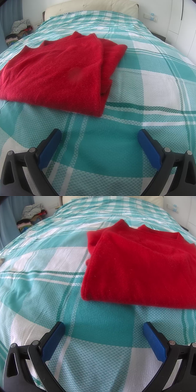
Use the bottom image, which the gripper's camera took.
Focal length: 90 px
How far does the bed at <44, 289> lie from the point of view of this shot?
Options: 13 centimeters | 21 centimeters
13 centimeters
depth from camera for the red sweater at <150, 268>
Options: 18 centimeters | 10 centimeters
10 centimeters
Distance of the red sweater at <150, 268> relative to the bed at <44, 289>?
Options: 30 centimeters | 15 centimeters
15 centimeters
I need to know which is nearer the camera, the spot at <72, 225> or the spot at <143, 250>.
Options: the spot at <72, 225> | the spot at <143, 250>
the spot at <143, 250>
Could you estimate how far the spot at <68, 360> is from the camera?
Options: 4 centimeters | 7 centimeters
7 centimeters
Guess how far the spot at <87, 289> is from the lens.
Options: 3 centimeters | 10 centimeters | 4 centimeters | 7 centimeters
10 centimeters
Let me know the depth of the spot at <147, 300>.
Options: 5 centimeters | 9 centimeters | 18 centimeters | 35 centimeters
9 centimeters
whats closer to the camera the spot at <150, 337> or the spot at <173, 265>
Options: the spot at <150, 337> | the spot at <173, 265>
the spot at <150, 337>
